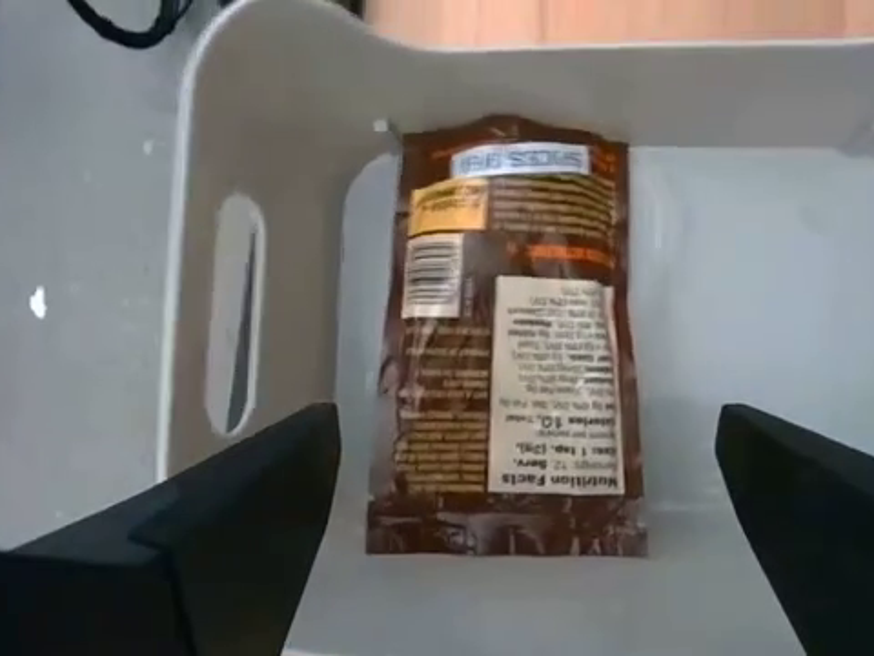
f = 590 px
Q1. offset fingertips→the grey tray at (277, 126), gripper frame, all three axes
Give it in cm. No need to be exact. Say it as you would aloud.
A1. Left by six centimetres / up by five centimetres / forward by six centimetres

